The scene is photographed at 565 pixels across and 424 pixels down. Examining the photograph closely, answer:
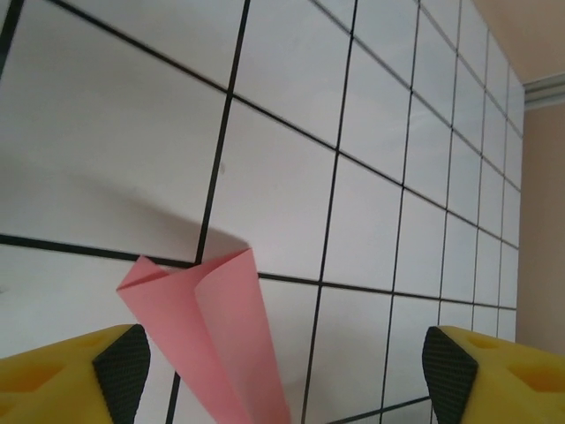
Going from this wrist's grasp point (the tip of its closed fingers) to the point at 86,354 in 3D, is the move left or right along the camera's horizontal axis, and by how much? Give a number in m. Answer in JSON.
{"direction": "left", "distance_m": 0.042}

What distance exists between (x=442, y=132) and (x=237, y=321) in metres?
0.324

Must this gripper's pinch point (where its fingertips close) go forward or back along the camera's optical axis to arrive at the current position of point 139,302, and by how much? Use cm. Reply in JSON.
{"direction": "forward", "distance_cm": 7.1}

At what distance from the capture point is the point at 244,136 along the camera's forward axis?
0.684 feet

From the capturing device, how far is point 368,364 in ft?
0.945

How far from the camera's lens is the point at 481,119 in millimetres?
482

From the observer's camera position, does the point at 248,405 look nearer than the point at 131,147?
No

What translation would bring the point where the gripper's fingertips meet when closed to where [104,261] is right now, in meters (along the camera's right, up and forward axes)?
(-0.080, 0.013, 0.061)

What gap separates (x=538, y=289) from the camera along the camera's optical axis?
0.602 meters

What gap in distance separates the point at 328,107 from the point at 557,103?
636 mm

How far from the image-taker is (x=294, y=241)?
234 millimetres

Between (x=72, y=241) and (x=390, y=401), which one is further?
(x=390, y=401)

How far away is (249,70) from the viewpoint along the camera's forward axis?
0.212 m

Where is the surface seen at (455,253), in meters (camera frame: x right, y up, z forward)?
(0.206, -0.046, 0.411)

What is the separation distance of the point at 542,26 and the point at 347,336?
579mm

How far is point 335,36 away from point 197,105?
14.4 centimetres

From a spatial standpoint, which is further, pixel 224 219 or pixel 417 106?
pixel 417 106

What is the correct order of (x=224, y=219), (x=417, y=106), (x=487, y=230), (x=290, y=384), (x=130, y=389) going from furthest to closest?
(x=487, y=230)
(x=417, y=106)
(x=290, y=384)
(x=224, y=219)
(x=130, y=389)

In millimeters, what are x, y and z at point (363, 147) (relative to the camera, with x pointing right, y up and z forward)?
(68, 55, 290)

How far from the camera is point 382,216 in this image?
30.7 centimetres

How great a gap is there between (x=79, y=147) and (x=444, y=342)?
0.506 ft

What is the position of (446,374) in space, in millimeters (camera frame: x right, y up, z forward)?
(38, -37, 80)

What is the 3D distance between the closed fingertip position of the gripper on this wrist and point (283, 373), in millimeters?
148

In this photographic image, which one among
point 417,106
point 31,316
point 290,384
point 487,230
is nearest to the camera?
point 31,316

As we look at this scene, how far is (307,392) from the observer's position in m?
0.239

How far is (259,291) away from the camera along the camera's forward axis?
8.34 inches

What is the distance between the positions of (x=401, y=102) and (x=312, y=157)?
143 mm
